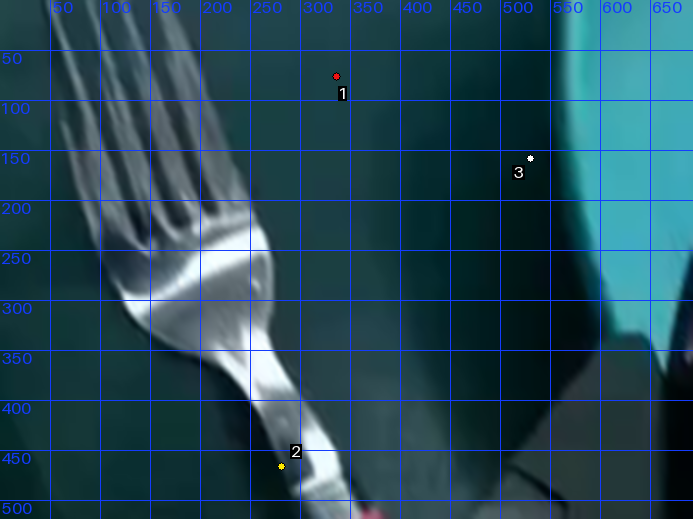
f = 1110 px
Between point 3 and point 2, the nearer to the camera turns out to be point 2.
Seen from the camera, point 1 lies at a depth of 22.8 cm.
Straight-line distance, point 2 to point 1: 7.7 cm.
